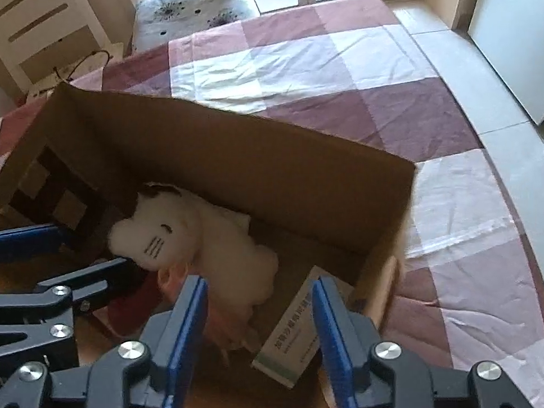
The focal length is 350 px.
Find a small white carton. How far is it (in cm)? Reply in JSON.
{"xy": [293, 333], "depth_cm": 24.0}
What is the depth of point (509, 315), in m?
0.237
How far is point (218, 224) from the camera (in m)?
0.269
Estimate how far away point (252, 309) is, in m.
0.267
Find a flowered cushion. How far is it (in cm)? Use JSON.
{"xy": [192, 7], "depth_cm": 97.7}
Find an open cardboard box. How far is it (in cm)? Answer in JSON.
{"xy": [265, 153], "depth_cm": 18.3}
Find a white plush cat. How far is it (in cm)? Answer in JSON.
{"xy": [175, 237], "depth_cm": 22.4}
